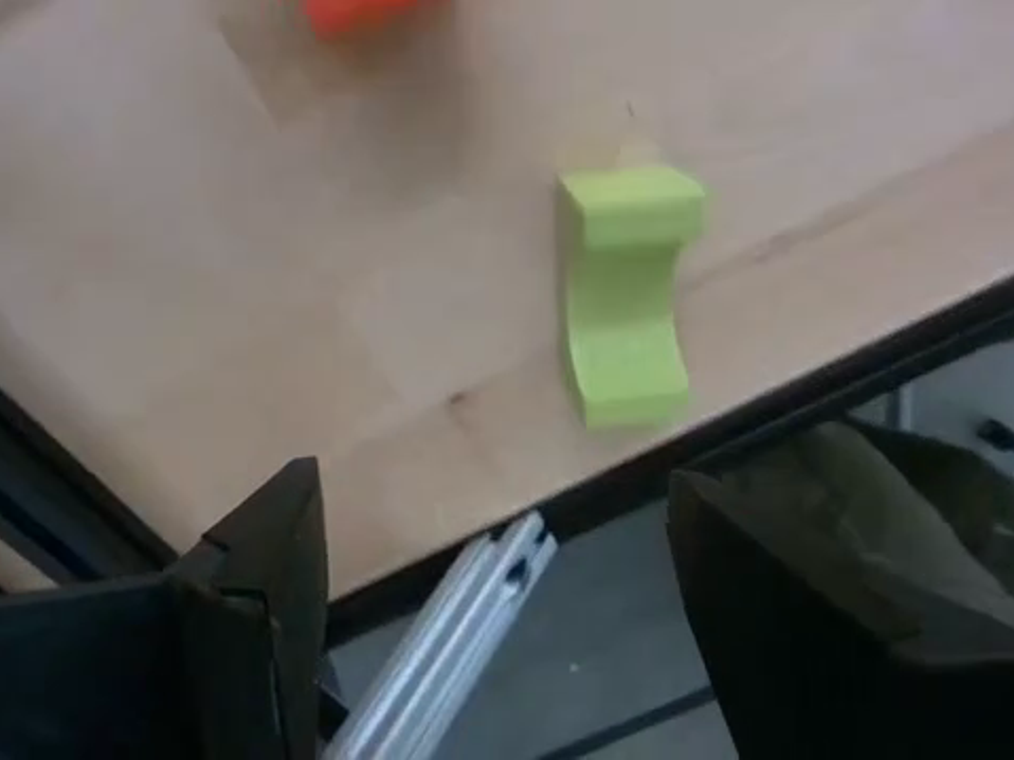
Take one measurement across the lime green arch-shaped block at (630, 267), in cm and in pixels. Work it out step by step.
Physical span ≈ 6.9 cm
Edge pixels: (630, 161), (630, 426)
Span in the image = 426 − 161 = 265 px
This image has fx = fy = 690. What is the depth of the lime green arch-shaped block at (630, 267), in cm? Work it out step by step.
Depth = focal length × physical span ÷ span in the image = 690 × 6.9 ÷ 265 = 18.0 cm
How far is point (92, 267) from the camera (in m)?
0.164
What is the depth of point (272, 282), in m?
0.172
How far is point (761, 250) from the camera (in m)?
0.185
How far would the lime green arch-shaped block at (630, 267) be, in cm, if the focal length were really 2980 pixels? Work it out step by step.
Depth = focal length × physical span ÷ span in the image = 2980 × 6.9 ÷ 265 = 77.6 cm
